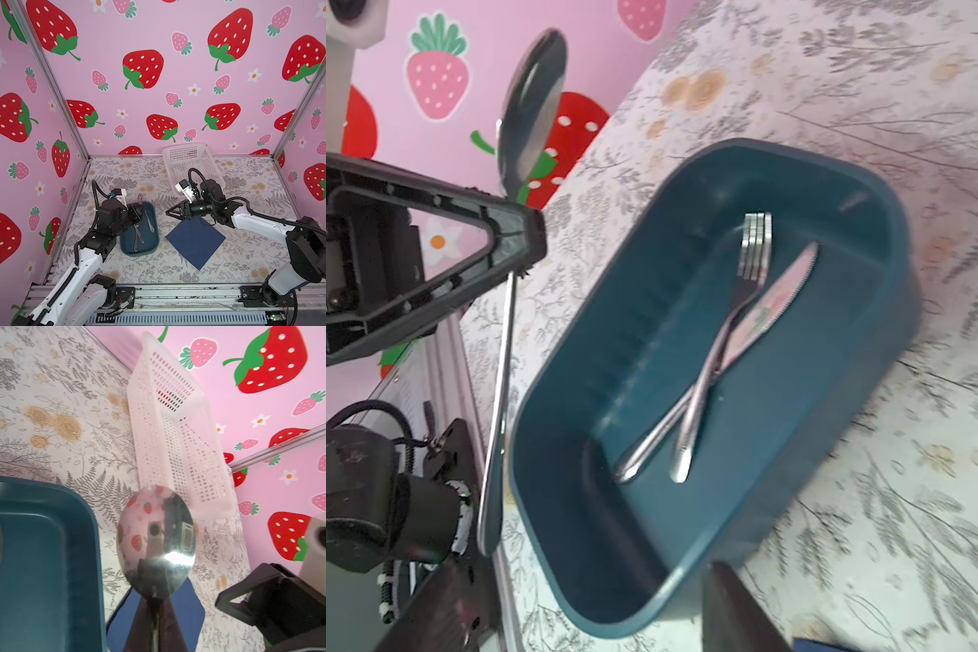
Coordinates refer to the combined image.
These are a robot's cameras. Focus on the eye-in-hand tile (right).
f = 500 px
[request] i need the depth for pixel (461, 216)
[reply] roughly 151 mm
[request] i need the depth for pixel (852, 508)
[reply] roughly 252 mm
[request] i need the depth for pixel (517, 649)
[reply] roughly 343 mm
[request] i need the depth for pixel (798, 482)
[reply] roughly 254 mm
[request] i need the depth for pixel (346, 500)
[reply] roughly 324 mm
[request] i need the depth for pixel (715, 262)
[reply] roughly 353 mm
